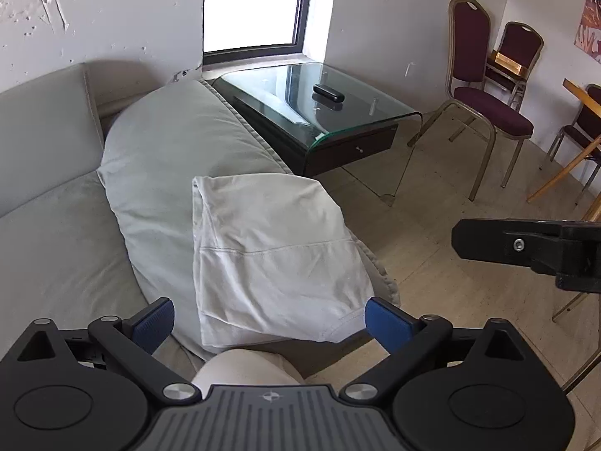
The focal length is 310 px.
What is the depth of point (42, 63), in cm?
52.7
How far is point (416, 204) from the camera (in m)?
1.372
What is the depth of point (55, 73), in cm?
54.4
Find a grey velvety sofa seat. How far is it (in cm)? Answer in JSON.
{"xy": [28, 237], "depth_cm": 47.9}
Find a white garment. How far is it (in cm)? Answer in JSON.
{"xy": [277, 265], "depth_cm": 40.2}
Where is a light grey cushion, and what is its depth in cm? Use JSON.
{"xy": [33, 137], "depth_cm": 52.5}
